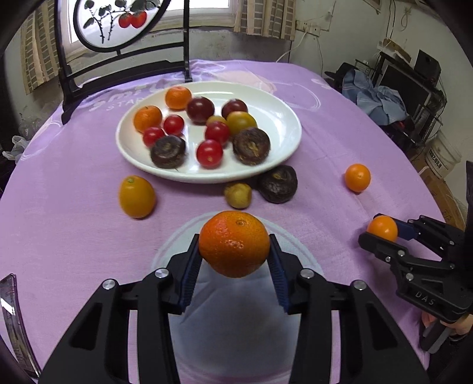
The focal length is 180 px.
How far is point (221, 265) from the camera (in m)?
0.094
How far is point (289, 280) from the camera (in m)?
0.072
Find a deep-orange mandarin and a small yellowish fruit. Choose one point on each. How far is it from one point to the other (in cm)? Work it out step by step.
Deep-orange mandarin: pixel (234, 243), depth ≈ 9.3 cm
Small yellowish fruit: pixel (238, 195), depth ≈ 16.8 cm
Difference across the image ≈ 2.5 cm
Depth difference = 16.8 - 9.3 = 7.5 cm
Distance = √(difference across the image² + depth difference²) = √(2.5² + 7.5²) = 7.9 cm
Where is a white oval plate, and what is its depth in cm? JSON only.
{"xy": [277, 118], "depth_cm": 26.7}
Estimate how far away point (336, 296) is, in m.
0.062
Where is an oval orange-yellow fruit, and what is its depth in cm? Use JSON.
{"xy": [136, 197], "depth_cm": 14.5}
